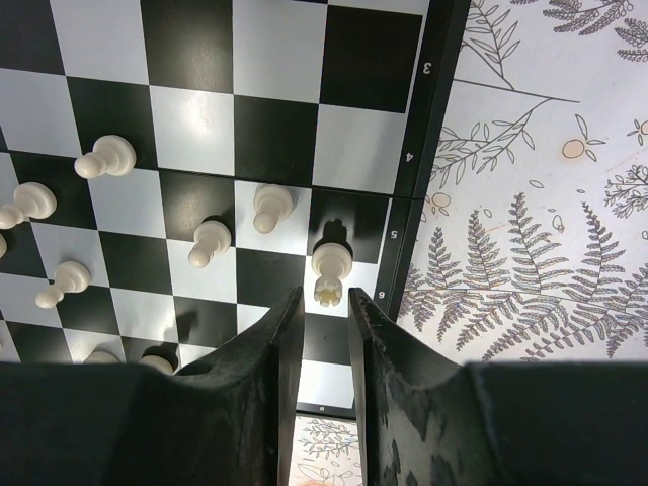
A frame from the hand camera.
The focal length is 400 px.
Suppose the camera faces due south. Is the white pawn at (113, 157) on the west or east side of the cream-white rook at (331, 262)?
east
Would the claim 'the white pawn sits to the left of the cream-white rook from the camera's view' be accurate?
yes
